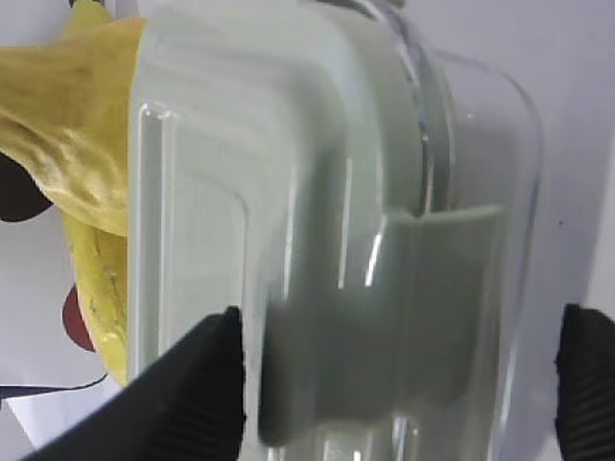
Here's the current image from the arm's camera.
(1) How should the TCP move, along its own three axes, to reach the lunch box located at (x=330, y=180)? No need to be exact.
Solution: It needs 1cm left, 3cm up and 0cm back.
